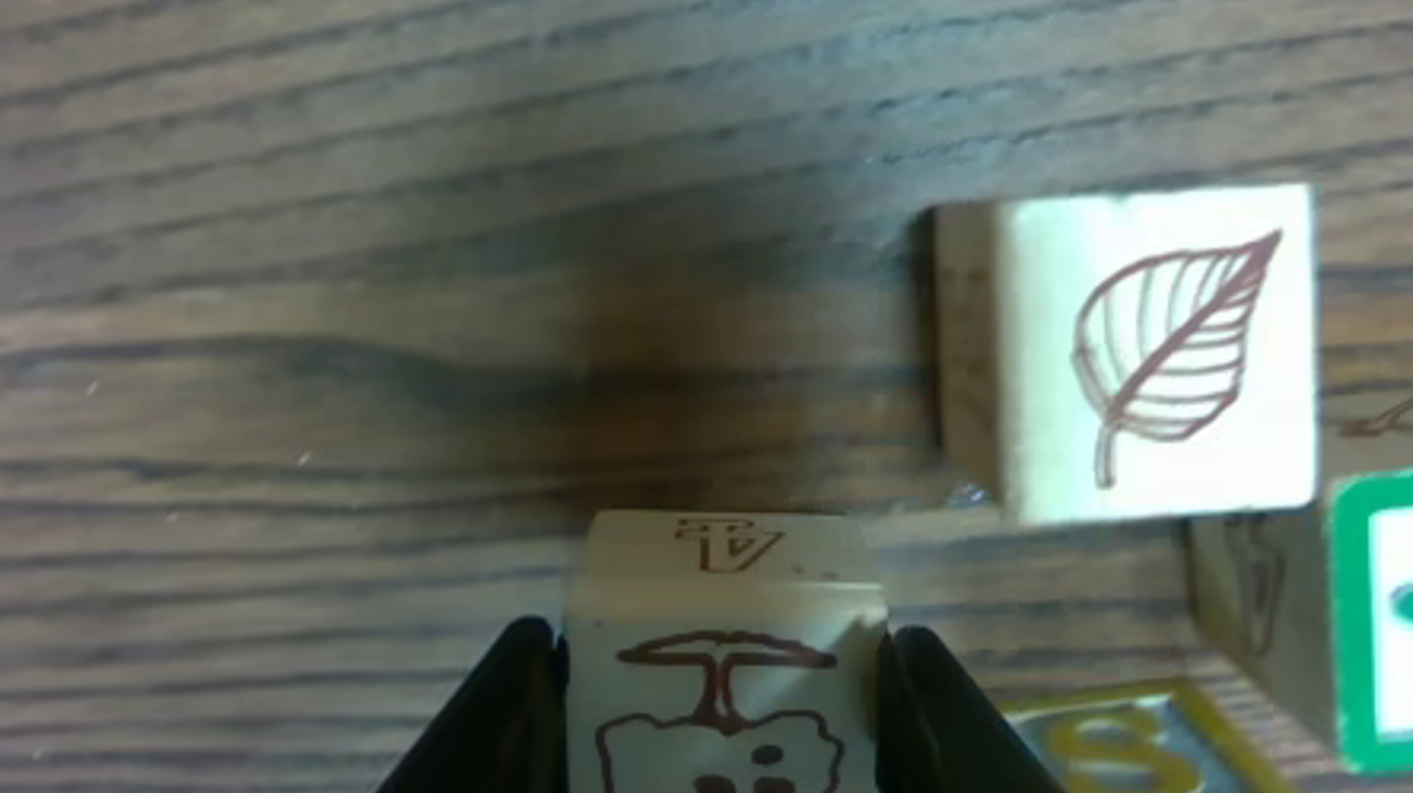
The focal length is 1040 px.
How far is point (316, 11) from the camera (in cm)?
11.8
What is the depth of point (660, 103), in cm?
12.1
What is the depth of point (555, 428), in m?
0.123
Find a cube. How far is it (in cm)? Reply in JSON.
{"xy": [1128, 300], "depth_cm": 9.4}
